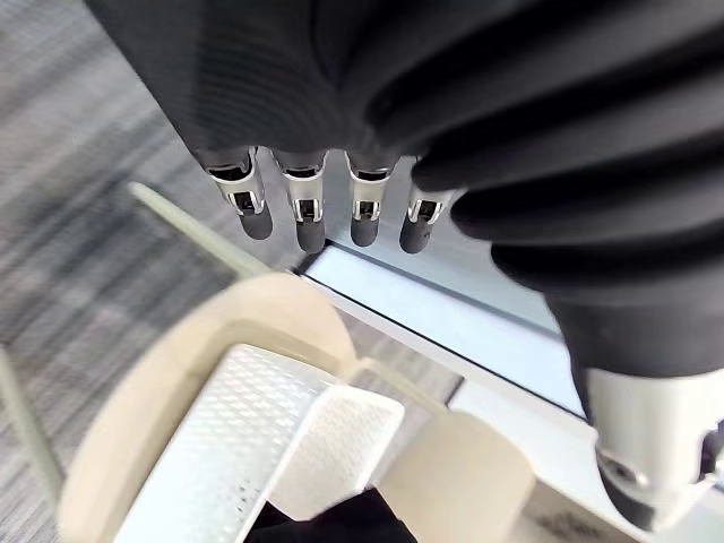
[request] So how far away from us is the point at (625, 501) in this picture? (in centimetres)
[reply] 14.6 cm
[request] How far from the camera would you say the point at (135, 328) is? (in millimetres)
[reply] 719 mm
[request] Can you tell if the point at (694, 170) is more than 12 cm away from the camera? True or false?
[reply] false
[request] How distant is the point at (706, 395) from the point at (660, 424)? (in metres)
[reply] 0.017 m
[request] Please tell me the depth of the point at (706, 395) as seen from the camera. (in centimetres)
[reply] 10.0 cm
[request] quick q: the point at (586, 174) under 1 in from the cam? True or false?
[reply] false
